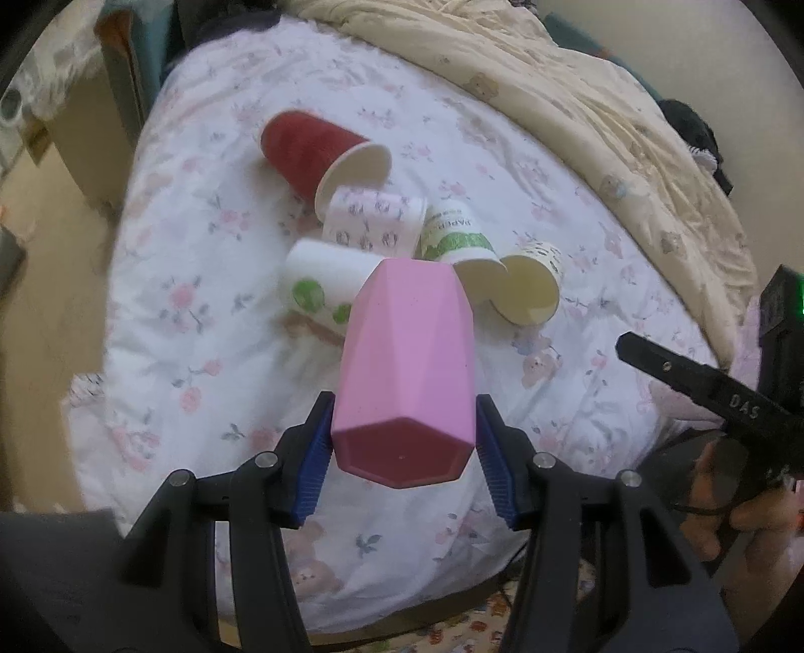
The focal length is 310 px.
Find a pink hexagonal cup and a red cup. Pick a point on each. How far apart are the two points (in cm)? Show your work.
Pink hexagonal cup: pixel (403, 420), depth ≈ 9.3 cm
Red cup: pixel (319, 157), depth ≈ 21.6 cm
Gap across the image ≈ 17.6 cm
Depth gap = 21.6 - 9.3 = 12.3 cm
Total distance = √(gap across the image² + depth gap²) = √(17.6² + 12.3²) = 21.5 cm
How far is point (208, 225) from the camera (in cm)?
22.8
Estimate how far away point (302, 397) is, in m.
0.207
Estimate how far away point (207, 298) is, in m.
0.211
